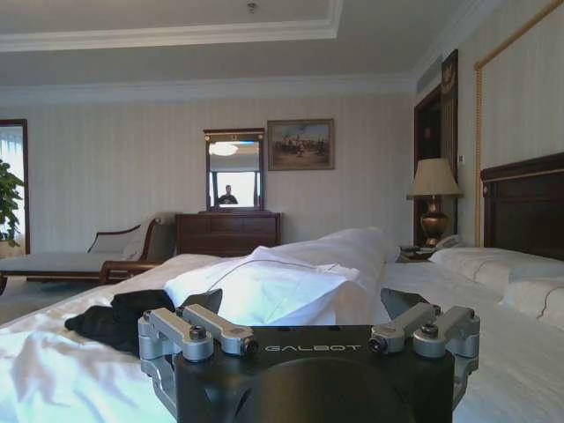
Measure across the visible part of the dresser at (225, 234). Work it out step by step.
Actual span ≈ 114.9 cm
Opposite edges: (176, 235), (280, 233)
Span in pixels = √((280 - 176)² + (235 - 233)²) = 104 px
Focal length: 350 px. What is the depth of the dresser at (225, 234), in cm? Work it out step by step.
Depth = focal length × actual span / span in pixels = 350 × 114.9 / 104 = 386.7 cm
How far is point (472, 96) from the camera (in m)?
2.62
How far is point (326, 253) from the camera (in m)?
1.28
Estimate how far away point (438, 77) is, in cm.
333.0
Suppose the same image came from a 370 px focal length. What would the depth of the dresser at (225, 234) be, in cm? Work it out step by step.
Depth = focal length × actual span / span in pixels = 370 × 114.9 / 104 = 408.8 cm
